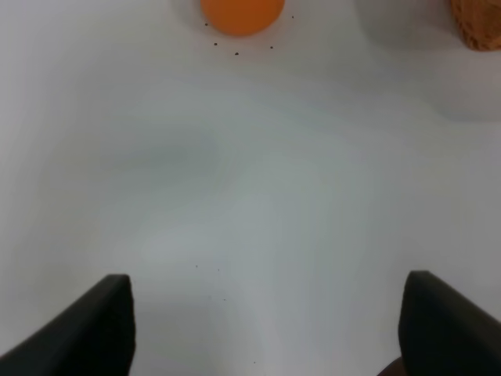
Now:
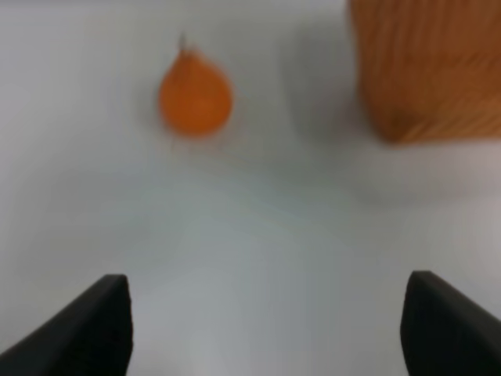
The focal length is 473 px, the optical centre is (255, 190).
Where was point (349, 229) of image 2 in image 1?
[413, 156]
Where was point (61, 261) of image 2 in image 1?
[92, 186]
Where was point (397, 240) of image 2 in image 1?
[469, 171]
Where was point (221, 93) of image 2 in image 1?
out of view
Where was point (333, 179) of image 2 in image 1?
[396, 97]
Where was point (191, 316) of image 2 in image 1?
[233, 250]
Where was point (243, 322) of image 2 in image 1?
[290, 258]
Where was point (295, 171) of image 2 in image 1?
[352, 88]
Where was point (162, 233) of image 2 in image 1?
[200, 157]
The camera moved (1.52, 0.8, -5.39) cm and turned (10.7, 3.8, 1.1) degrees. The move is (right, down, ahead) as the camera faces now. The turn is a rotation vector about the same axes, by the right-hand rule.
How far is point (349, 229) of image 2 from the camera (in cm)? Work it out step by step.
In image 1: (413, 156)
Lens distortion: small
Corrected for the turn = (413, 156) rotated by (-10.7, -3.8, -1.1) degrees = (379, 242)
Shift in x = 379 - 349 = 30 px
Pixels from centre = 379 - 255 = 124 px
Depth = (focal length * move right - pixels from centre * move ahead) / shift = (473 * 1.52 - 124 * (-5.39)) / 30 = (718.96 - (-668.36)) / 30 = 1387.32 / 30 = 46.2 cm
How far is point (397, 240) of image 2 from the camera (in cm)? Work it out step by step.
In image 1: (469, 171)
Lens distortion: small
Corrected for the turn = (469, 171) rotated by (-10.7, -3.8, -1.1) degrees = (434, 255)
Shift in x = 434 - 397 = 37 px
Pixels from centre = 434 - 255 = 179 px
Depth = (focal length * move right - pixels from centre * move ahead) / shift = (473 * 1.52 - 179 * (-5.39)) / 37 = (718.96 - (-964.81)) / 37 = 1683.77 / 37 = 45.5 cm
